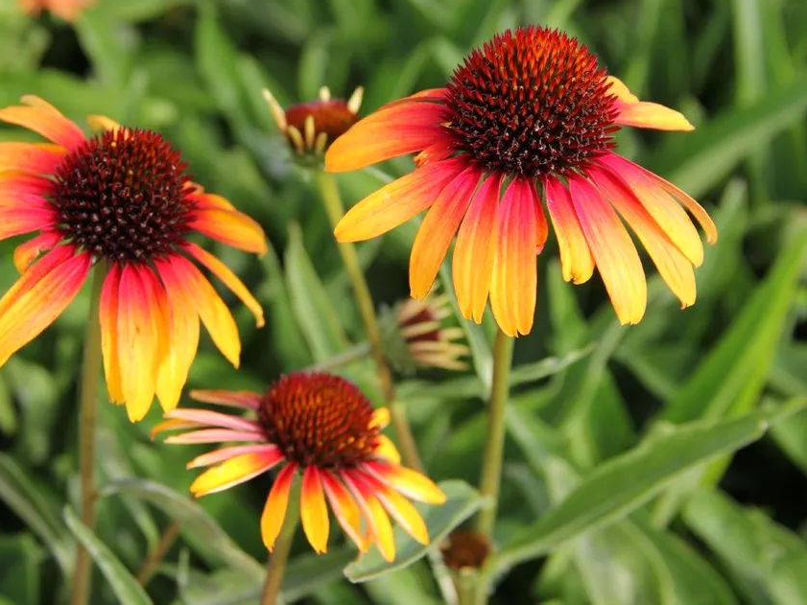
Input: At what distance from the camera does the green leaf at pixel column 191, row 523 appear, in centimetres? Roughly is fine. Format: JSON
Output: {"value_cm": 37}
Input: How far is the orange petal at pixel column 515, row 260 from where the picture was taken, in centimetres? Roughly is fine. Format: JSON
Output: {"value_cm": 32}
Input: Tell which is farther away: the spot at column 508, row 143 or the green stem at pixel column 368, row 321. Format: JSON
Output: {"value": "green stem at pixel column 368, row 321"}
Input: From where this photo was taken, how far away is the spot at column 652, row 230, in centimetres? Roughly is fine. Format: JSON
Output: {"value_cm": 33}
